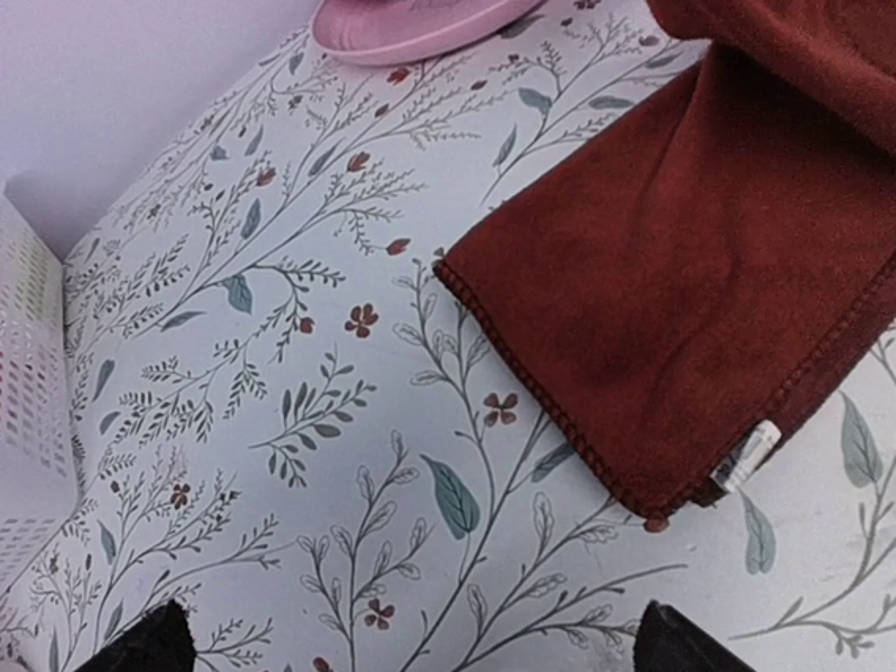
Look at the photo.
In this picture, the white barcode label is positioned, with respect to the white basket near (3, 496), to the right.
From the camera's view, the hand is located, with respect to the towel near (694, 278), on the left.
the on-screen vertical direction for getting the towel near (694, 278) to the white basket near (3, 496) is down
